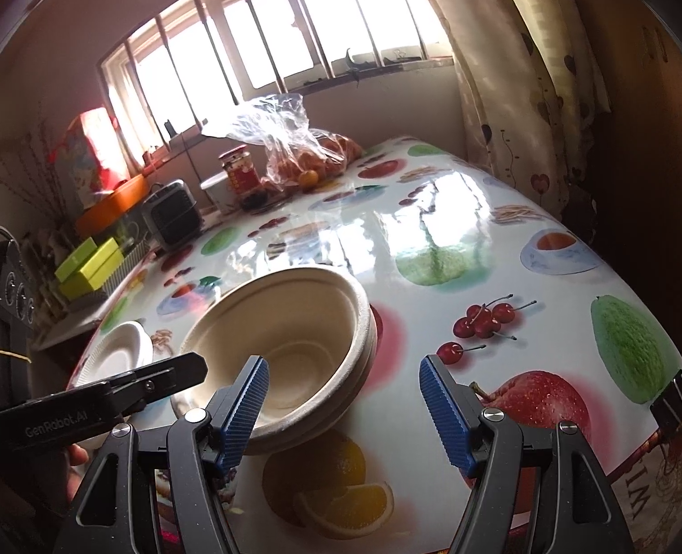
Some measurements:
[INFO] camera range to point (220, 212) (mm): 645
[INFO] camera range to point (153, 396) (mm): 107
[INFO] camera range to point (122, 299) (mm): 444
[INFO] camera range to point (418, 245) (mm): 273
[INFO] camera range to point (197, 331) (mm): 174
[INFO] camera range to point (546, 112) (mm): 354
